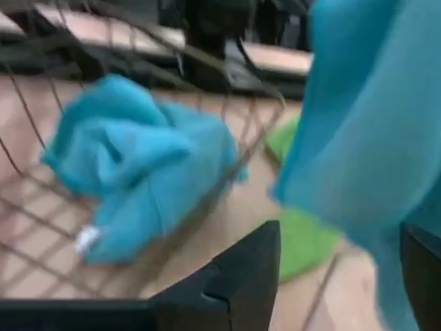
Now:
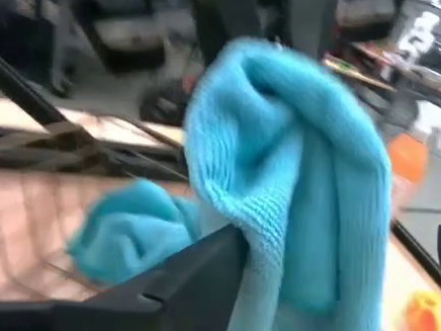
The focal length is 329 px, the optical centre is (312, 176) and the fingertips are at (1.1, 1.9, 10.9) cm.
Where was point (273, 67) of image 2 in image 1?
out of view
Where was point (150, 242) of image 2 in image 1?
[124, 149]
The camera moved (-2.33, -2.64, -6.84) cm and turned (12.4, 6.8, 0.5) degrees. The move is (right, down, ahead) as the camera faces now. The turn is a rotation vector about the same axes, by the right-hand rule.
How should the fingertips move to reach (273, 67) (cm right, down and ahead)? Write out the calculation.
In image 1: out of view, so can't triangulate
Estimated depth ≈ 10.9 cm
Right of the camera = (x - centre x) × depth / focal length = (273 - 312) × 10.9 / 329 = -1.3 cm
Down from the camera = (y - centre y) × depth / focal length = (67 - 176) × 10.9 / 329 = -3.6 cm
Offset = (right, down, depth) - fingertips = (-1.3, -3.6, 10.9) - (1.1, 1.9, 10.9) = (-2.4, -5.5, 0.0) cm
Would closing now pinch that exact spot? no
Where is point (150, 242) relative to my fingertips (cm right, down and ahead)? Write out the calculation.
In image 1: (124, 149)
Lens distortion: small
Corrected for the turn = (124, 149) rotated by (-12.4, -6.8, -0.5) degrees = (67, 223)
Disparity in x = 67 - 150 = -83 px
Pixels from centre = 67 - 312 = -245 px
Depth = (focal length × move right - pixels from centre × move ahead) / disparity = (329 × (-2.33) - (-245) × (-6.84)) / (-83) = (-766.57 - 1675.8) / (-83) = -2442.37 / (-83) = 29.4 cm
Right of the camera ≈ -14.7 cm
Down from the camera ≈ 5.9 cm
Offset = (right, down, depth) - fingertips = (-14.7, 5.9, 29.4) - (1.1, 1.9, 10.9) = (-15.8, 4.0, 18.5) cm
Would closing now pinch that exact spot? no
